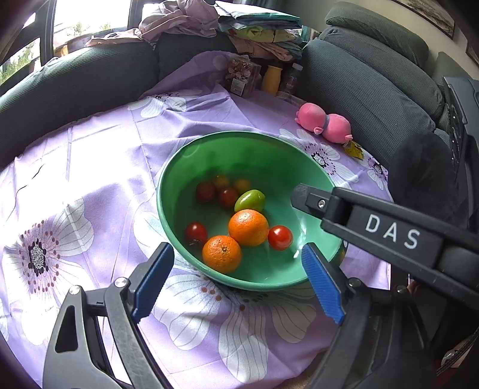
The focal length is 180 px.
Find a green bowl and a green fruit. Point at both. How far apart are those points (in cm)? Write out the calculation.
Green bowl: at (186, 156), depth ≈ 20.8 cm
Green fruit: at (250, 200), depth ≈ 22.5 cm
Gap in the image plane ≈ 9.3 cm
Depth gap = 22.5 − 20.8 = 1.7 cm
Straight-line distance = √(gap in the image plane² + depth gap²) = √(9.3² + 1.7²) = 9.5 cm
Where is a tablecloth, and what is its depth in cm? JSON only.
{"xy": [90, 168], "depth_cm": 23.8}
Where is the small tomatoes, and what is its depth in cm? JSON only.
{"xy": [280, 237], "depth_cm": 20.9}
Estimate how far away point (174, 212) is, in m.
0.205
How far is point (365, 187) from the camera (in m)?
0.387
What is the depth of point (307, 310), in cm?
17.7
